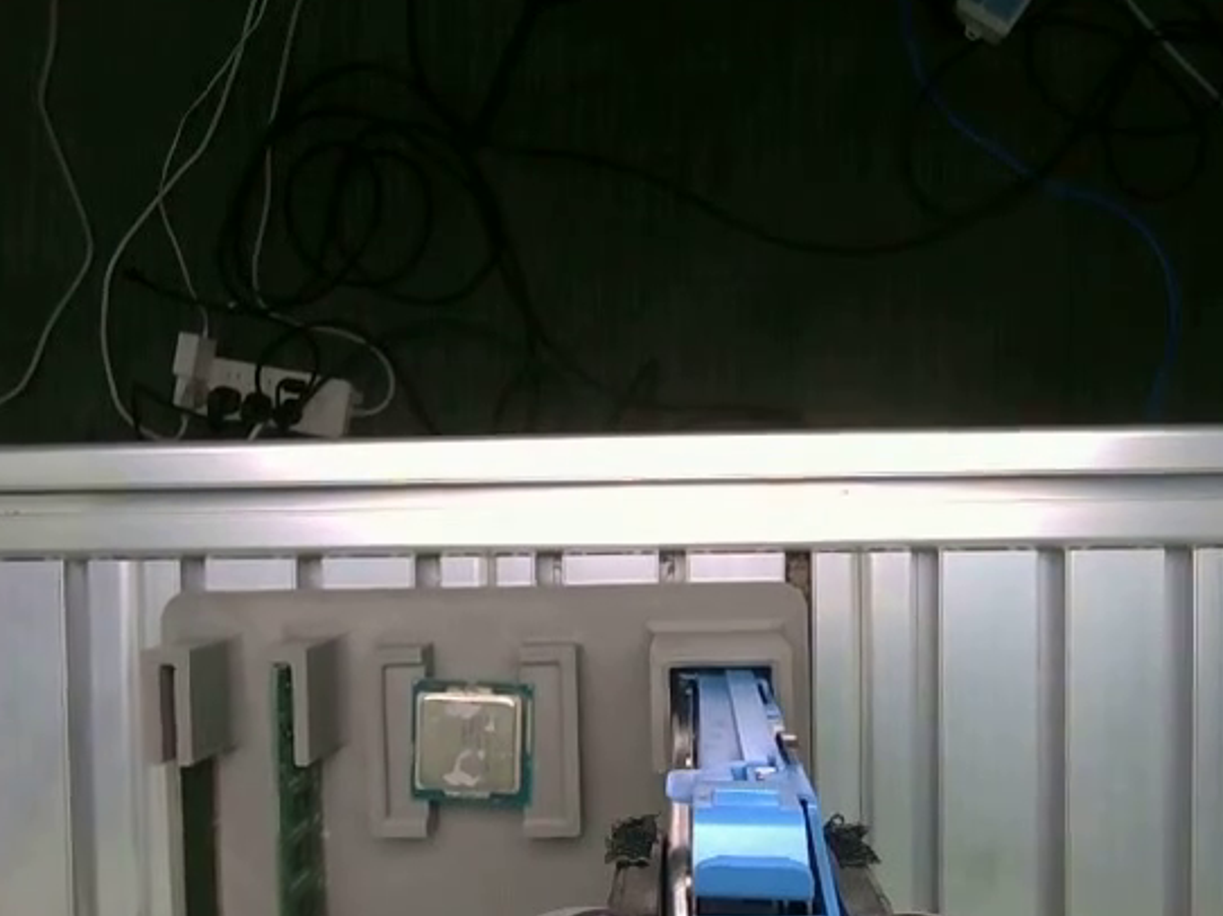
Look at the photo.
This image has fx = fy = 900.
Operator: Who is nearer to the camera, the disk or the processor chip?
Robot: disk
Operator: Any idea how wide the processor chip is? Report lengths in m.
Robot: 0.04
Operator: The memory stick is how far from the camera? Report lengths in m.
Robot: 0.27
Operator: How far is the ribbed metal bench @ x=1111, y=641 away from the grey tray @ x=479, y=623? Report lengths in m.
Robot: 0.20
